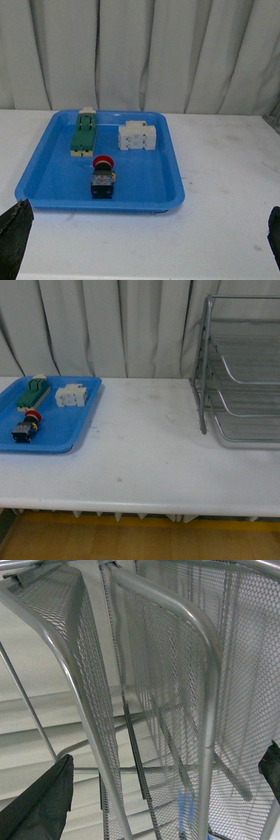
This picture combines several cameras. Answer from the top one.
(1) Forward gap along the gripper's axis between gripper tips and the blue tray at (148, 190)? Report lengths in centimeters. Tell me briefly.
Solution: Looks like 31.9 cm.
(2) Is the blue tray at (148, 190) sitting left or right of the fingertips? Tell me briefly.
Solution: Confirmed: right.
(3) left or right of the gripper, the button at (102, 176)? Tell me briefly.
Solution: Left.
